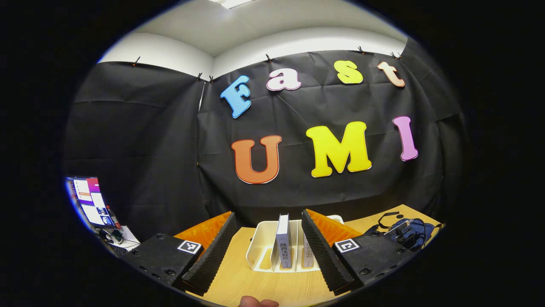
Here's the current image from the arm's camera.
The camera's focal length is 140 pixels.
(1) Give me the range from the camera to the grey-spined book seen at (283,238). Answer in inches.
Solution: 13.1 inches
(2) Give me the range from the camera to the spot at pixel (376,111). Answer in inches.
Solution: 21.7 inches
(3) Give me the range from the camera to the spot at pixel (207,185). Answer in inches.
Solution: 29.9 inches
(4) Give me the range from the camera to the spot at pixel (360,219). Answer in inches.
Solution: 22.4 inches
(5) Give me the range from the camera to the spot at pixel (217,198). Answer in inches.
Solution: 30.2 inches
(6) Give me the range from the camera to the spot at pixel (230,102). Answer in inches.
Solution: 30.6 inches
